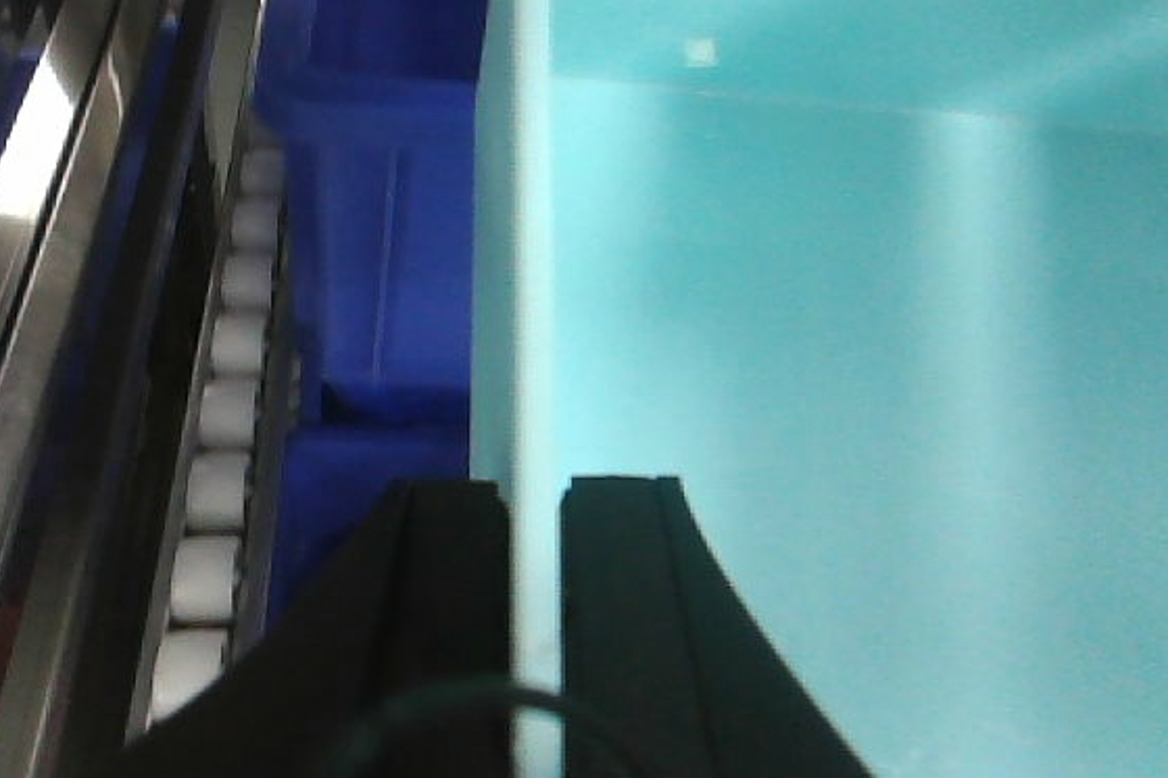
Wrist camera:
Operator: Which side should I shove the white foam roll from, right or left, so it slides out of the frame across the closer side edge? Answer in JSON.
Robot: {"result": "right"}
Operator: Is the white foam roll farther from the left or right edge of the photo? Answer in JSON.
Robot: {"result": "right"}
